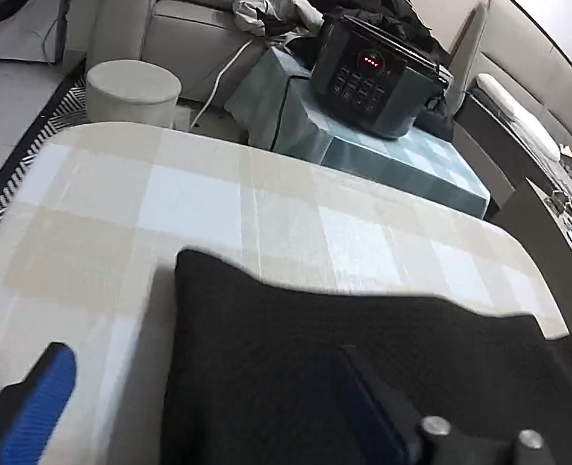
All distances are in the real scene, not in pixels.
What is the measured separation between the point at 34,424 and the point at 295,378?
0.556ft

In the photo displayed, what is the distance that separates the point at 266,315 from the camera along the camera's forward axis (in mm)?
246

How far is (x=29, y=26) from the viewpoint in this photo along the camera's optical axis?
4.037ft

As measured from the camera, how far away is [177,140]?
14.74 inches

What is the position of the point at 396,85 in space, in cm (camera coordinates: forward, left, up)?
(81.6, -27.9, 34.5)

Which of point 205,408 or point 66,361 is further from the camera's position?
point 205,408

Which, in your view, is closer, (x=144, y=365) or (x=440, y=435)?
(x=440, y=435)

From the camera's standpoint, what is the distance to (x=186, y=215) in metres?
0.296

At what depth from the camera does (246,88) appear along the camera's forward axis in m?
1.328

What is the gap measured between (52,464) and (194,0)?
5.405ft

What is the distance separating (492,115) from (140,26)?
2.337 metres

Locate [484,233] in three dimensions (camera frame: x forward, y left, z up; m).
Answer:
(0.565, -0.341, 0.002)

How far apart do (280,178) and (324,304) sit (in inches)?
6.71

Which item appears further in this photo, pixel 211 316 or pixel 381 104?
pixel 381 104

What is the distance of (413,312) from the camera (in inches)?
11.69

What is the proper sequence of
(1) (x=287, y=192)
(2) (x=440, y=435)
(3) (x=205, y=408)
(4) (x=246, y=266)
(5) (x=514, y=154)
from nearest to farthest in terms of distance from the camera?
(2) (x=440, y=435) < (3) (x=205, y=408) < (4) (x=246, y=266) < (1) (x=287, y=192) < (5) (x=514, y=154)

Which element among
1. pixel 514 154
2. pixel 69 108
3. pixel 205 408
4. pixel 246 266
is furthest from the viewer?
pixel 514 154

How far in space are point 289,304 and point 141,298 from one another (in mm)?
103

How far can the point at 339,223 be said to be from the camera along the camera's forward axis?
0.383 m

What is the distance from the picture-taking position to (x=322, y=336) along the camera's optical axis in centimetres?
25.1

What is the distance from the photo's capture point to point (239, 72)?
1.371 metres

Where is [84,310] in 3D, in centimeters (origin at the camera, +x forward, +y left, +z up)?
(19.5, 11.9, -4.7)

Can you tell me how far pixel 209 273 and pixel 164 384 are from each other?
0.085m
